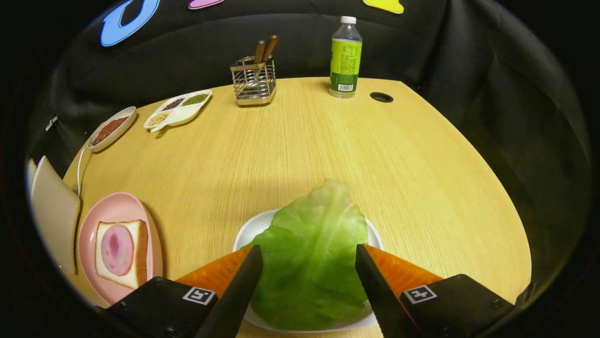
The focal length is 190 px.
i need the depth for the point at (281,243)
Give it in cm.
About 14.4 centimetres.
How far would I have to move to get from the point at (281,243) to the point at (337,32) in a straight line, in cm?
Straight line: 39.6 centimetres.
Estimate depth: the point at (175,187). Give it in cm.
That's 22.0 centimetres.
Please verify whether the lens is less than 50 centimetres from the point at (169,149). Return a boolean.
true
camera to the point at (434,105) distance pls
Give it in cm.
That's 60.1 centimetres.
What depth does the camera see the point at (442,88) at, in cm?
53.6 centimetres, roughly.
